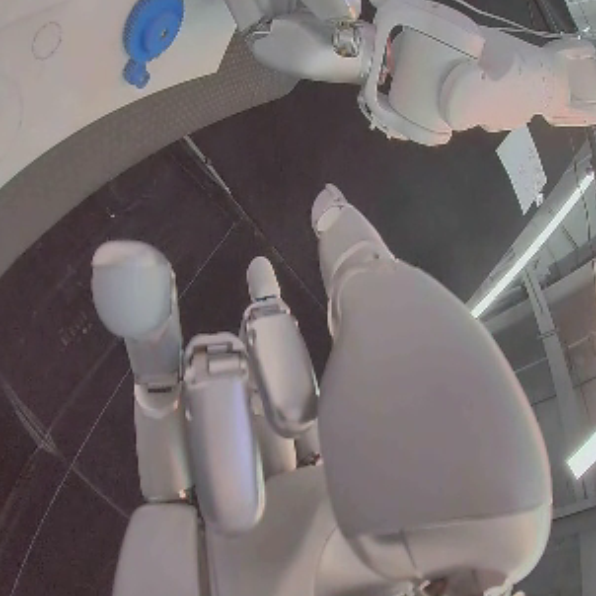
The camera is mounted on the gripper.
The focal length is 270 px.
the surface at [521, 143] depth value	80 centimeters.
nearer to lens (the surface at [535, 350] / the surface at [168, 182])	The surface at [168, 182].
the surface at [573, 239] z distance from camera	187 centimeters.
the surface at [571, 366] depth beyond the surface at [421, 227]	61 centimeters.
the surface at [164, 115] z distance from camera	31 centimeters.
